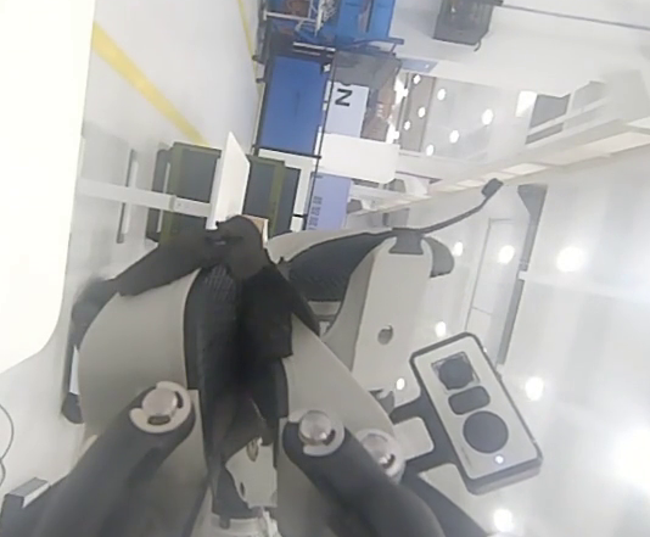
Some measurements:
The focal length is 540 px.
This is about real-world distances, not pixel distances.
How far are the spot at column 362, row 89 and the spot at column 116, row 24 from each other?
4.4 m
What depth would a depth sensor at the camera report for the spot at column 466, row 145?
6.9 m
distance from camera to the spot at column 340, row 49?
5.9 m
